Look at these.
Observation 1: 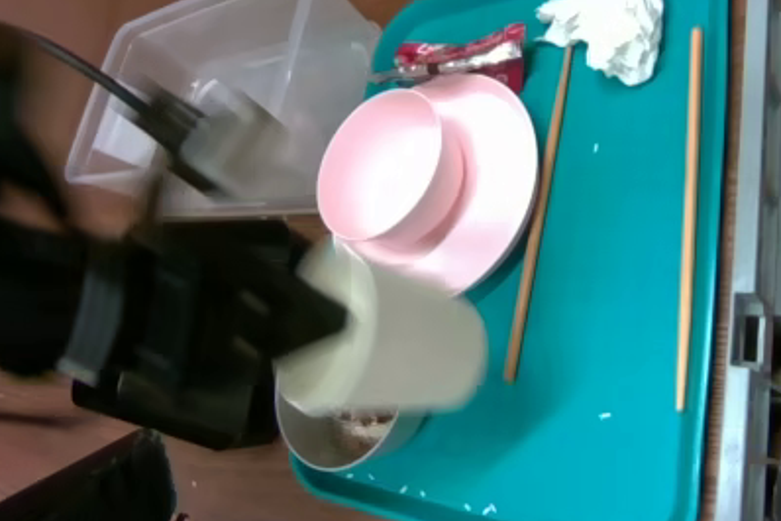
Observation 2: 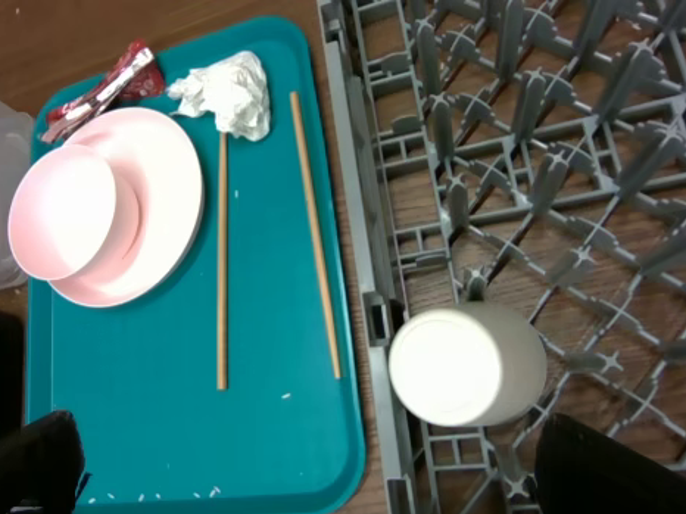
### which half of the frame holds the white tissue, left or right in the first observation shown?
right

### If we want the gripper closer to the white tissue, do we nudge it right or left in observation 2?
left

